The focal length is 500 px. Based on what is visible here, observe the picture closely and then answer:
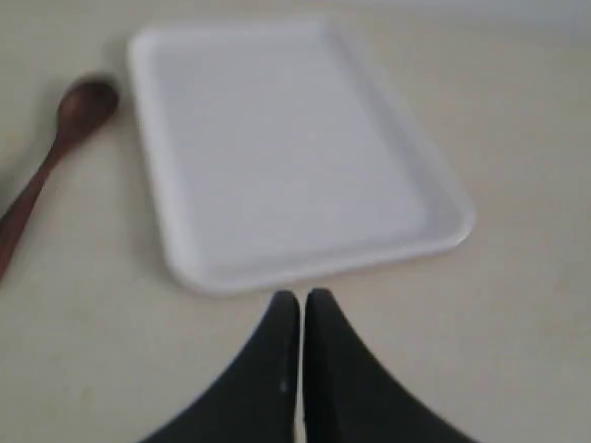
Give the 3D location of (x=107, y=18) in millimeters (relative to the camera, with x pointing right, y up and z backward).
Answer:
(-159, 172, -423)

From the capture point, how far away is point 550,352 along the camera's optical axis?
11.24 inches

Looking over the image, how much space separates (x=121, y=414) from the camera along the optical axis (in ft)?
0.822

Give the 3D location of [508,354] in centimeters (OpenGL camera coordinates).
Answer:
(11.8, -7.3, -28.3)

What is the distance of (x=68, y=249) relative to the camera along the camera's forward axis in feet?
0.970

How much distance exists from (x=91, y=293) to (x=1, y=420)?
0.229 ft

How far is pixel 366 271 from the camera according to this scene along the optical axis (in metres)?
0.305

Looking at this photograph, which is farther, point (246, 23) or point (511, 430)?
point (246, 23)

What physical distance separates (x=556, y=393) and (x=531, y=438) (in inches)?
1.18

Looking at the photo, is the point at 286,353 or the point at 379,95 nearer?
the point at 286,353

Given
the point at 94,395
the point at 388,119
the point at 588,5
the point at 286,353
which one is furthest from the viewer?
the point at 588,5

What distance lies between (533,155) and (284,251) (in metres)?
0.209

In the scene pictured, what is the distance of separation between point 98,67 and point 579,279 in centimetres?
36.9

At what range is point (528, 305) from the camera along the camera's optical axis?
0.301m

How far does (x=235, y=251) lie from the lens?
30.0 centimetres

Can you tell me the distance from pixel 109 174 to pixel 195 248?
83 millimetres

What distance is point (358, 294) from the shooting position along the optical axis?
0.970 ft

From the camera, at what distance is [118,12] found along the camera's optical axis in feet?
1.410

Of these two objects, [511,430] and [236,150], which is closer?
[511,430]

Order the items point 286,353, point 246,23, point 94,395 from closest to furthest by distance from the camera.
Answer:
1. point 286,353
2. point 94,395
3. point 246,23

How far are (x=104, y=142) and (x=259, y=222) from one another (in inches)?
4.85

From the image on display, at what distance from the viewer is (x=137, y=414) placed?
0.251 m

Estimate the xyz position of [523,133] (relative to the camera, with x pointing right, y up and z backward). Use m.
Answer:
(0.177, 0.069, -0.387)
